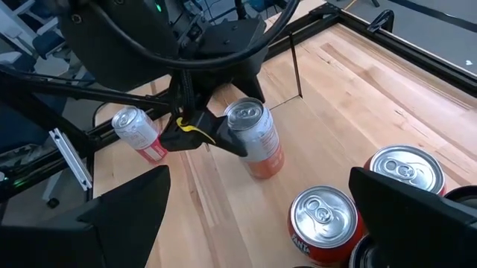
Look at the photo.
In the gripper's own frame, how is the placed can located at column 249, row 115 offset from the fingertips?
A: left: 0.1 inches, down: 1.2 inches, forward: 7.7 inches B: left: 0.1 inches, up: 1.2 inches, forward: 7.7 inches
A
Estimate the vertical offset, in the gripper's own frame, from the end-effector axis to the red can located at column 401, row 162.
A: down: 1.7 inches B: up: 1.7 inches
A
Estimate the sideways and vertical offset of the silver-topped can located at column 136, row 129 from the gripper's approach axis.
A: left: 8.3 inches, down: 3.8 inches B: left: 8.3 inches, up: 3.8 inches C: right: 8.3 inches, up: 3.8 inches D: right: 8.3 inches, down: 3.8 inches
A
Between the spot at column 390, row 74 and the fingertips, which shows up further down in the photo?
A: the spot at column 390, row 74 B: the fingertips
B
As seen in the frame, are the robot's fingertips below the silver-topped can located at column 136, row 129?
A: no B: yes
B
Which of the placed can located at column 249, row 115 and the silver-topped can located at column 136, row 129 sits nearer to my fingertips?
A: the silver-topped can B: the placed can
B
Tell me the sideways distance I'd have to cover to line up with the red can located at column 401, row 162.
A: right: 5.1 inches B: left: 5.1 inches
A
